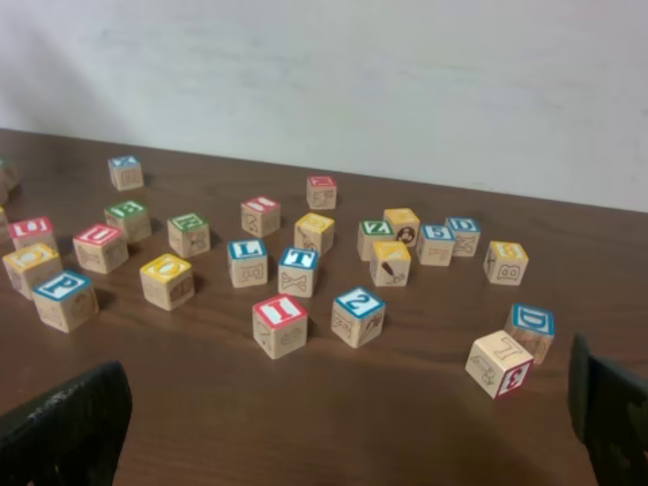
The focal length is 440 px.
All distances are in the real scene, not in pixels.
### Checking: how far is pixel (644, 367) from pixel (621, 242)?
Approx. 224 millimeters.

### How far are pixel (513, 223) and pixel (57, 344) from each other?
Approx. 482 millimeters.

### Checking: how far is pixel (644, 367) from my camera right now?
Approx. 333 millimeters.

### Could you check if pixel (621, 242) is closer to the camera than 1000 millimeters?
Yes.

